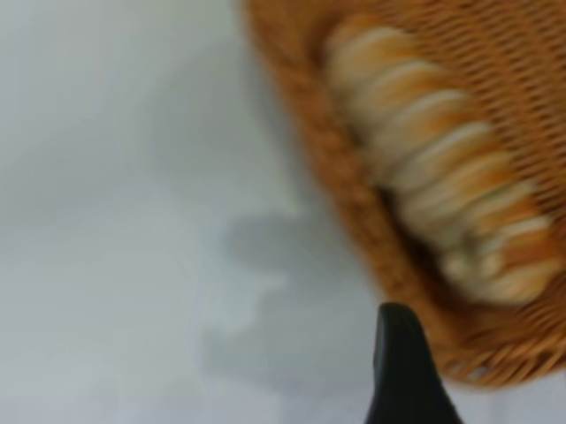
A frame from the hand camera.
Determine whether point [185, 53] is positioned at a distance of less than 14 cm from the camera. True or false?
False.
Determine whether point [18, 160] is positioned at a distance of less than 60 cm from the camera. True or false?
True.
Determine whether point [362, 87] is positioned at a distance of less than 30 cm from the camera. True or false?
True.
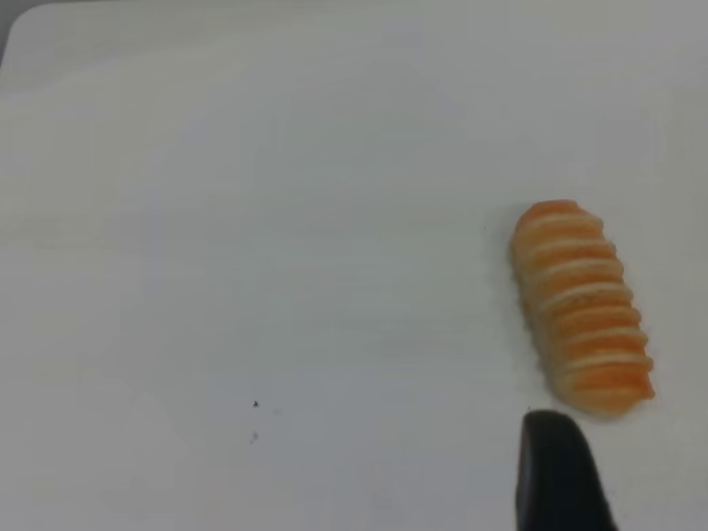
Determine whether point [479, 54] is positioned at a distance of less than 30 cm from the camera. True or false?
False.
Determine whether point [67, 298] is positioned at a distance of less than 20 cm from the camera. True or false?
False.
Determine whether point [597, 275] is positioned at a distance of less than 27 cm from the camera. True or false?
False.
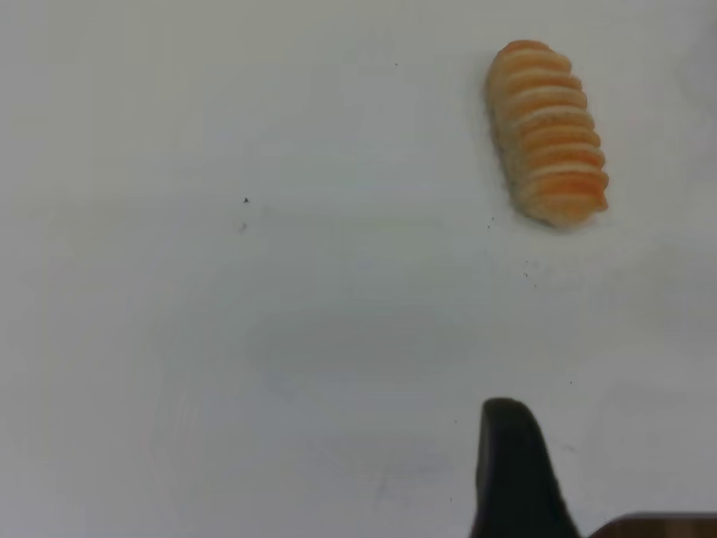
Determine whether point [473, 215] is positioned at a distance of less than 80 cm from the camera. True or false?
True.
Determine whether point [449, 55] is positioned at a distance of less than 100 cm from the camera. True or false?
True.
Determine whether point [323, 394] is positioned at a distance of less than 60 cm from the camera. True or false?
True.
